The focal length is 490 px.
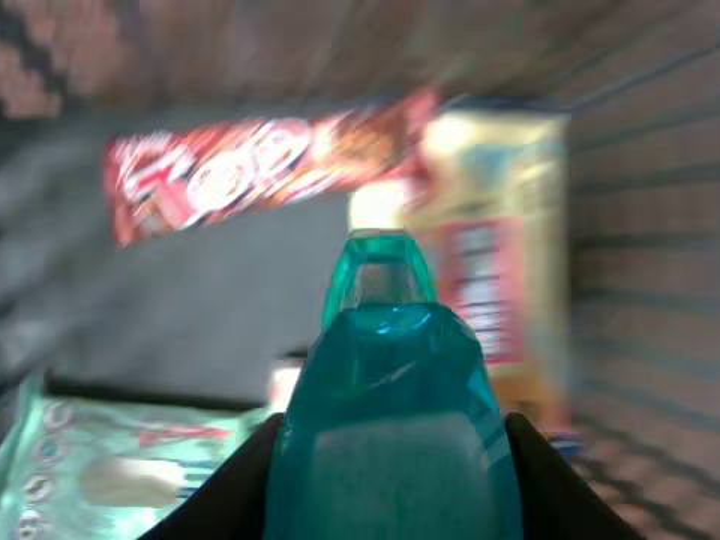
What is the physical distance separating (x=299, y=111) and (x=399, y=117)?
0.184 feet

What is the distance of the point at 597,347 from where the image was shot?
32.7 cm

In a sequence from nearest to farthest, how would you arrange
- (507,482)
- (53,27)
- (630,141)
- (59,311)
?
(507,482) → (53,27) → (59,311) → (630,141)

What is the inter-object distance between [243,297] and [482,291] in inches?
5.43

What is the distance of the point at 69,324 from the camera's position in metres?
0.255

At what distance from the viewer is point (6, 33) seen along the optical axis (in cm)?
16.4

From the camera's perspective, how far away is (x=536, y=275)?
29.6 centimetres

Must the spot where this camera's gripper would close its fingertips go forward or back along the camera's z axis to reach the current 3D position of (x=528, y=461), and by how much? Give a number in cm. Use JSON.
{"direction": "back", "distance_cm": 2.2}

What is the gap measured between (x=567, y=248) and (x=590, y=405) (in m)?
0.112

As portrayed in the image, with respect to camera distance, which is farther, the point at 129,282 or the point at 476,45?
the point at 129,282

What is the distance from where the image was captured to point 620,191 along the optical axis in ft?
0.964

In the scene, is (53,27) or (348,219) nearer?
(53,27)

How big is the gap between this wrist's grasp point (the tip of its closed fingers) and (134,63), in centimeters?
17.7

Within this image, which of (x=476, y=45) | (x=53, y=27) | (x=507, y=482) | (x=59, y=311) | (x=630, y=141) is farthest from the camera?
(x=630, y=141)

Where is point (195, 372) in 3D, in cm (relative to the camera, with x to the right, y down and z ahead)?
(-9.0, 5.7, 27.3)

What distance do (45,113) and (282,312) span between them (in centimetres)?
15.1

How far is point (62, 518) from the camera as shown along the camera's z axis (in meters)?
0.218

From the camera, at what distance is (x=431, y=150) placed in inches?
11.27

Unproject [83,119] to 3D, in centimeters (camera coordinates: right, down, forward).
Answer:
(-13.5, -7.4, 24.3)

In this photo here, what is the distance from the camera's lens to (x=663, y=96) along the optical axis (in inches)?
9.75

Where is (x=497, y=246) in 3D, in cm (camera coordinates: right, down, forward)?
(8.3, -1.4, 29.0)

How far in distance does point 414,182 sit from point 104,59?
0.164 meters

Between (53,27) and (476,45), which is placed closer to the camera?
(53,27)

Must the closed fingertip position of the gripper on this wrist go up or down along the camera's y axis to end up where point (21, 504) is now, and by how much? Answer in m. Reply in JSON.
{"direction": "down", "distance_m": 0.069}

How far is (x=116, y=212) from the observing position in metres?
0.254

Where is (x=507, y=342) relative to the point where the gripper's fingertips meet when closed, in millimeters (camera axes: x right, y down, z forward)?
(85, 10, 191)

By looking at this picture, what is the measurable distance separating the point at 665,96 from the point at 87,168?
0.990ft
